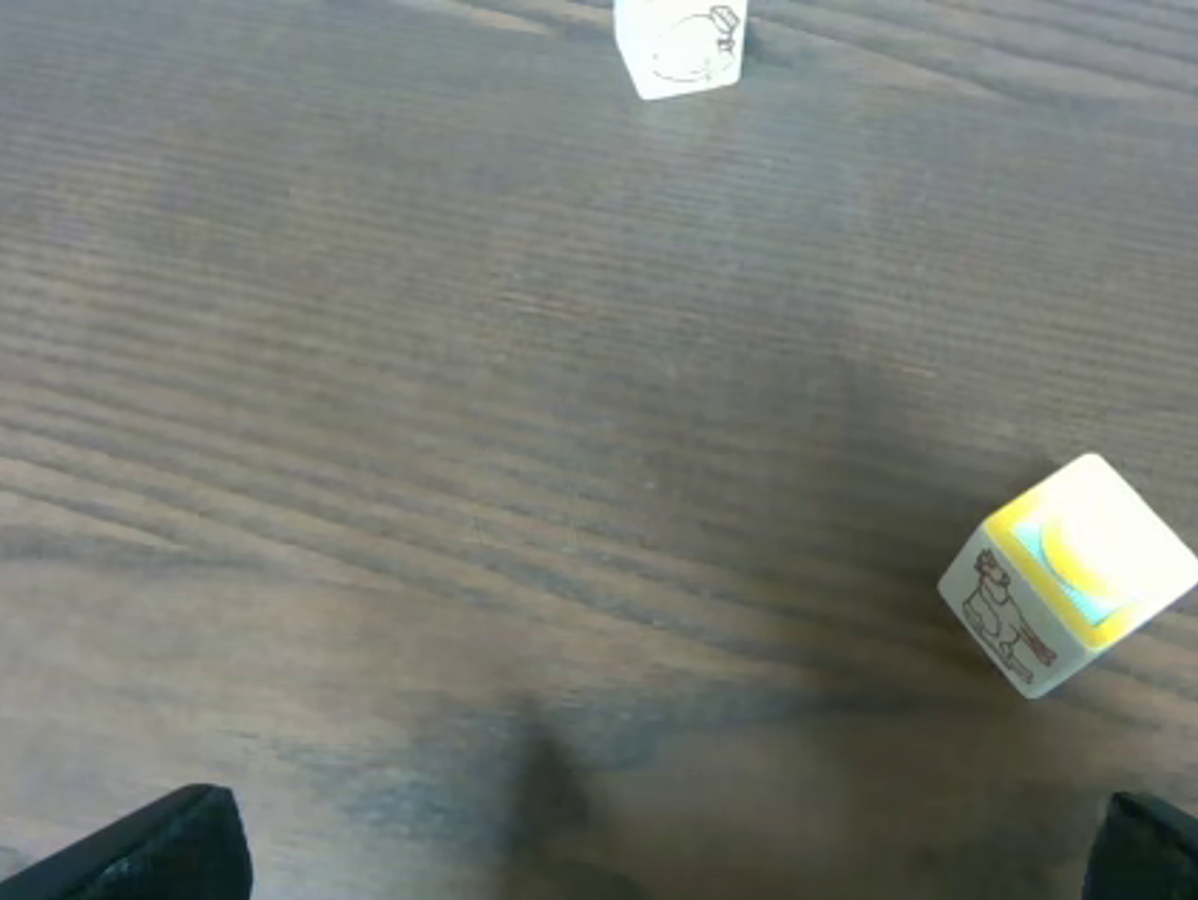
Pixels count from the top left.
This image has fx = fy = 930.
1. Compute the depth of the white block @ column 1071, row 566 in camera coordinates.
about 0.163 m
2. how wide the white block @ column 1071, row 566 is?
about 0.041 m
